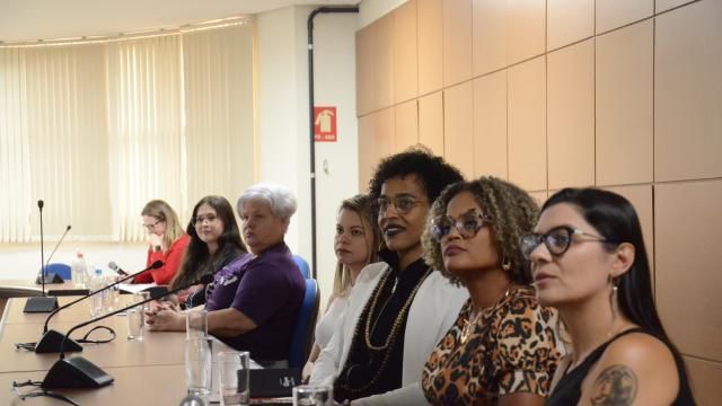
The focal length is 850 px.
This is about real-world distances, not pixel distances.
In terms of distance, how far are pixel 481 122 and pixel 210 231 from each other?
1.80m

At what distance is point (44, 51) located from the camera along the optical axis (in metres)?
9.14

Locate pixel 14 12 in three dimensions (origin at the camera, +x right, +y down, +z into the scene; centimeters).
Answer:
(-318, -174, 775)

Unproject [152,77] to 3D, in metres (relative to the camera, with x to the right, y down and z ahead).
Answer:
(-2.19, -1.32, 8.91)

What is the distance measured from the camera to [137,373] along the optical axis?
9.09 ft

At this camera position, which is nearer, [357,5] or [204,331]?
[204,331]

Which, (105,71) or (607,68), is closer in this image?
(607,68)

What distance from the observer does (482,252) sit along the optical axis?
2.20 metres

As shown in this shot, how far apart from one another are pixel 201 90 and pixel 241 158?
85 cm

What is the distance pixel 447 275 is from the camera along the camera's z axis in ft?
8.07

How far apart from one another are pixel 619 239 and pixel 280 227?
2.55 metres

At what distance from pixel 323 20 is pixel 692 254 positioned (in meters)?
4.91

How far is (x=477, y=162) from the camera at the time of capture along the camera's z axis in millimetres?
5355

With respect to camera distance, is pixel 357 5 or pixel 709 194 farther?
pixel 357 5

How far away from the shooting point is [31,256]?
30.5ft

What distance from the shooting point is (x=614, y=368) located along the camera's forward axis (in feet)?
5.02

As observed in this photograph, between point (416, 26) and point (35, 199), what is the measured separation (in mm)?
5102

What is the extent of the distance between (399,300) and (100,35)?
7.11 metres

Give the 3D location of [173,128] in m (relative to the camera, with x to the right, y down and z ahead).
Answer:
(-1.96, -0.78, 8.82)

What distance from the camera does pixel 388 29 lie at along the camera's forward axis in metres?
6.86

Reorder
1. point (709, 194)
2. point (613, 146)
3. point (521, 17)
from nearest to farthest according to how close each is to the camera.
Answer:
1. point (709, 194)
2. point (613, 146)
3. point (521, 17)

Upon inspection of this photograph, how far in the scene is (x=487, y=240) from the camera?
2.20m

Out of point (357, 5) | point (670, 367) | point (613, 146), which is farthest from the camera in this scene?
point (357, 5)
